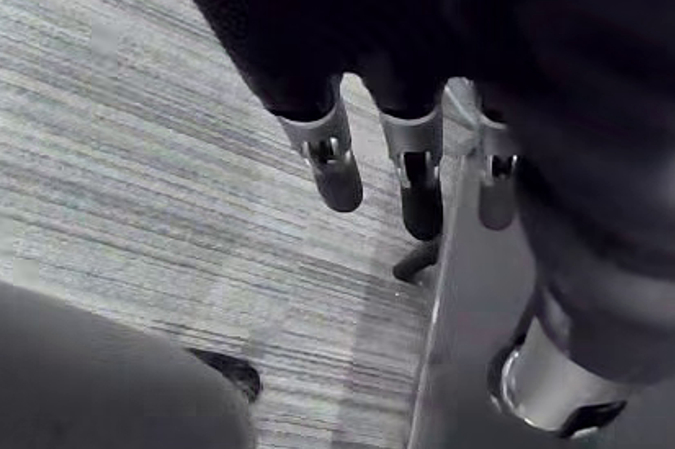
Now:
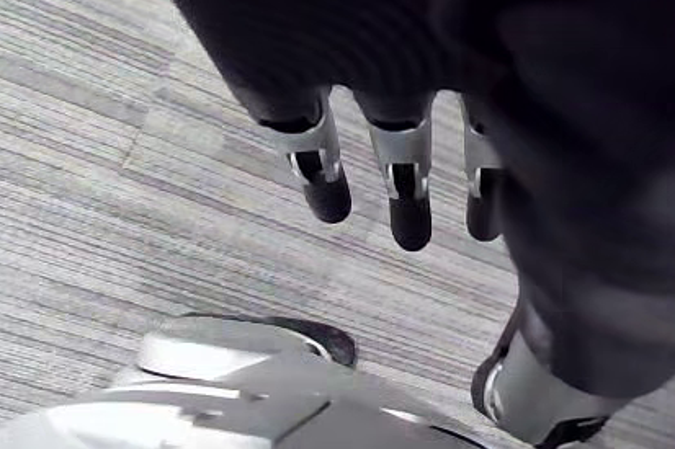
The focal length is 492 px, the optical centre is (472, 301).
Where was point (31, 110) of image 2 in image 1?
out of view
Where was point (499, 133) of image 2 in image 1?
on the gripper
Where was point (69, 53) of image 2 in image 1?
out of view
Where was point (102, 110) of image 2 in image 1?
out of view
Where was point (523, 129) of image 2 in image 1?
on the gripper
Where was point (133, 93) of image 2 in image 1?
out of view
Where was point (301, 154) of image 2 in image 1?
on the gripper
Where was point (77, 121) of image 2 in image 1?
out of view
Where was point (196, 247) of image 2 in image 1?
out of view
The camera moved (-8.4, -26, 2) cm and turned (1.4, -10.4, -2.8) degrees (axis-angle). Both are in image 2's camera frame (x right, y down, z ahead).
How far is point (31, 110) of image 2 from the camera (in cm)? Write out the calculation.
In image 1: out of view, so can't triangulate
Estimated depth ≈ 52.1 cm
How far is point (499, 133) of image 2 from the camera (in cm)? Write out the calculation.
In image 1: it moves with the camera, so can't triangulate
Estimated depth ≈ 7.3 cm
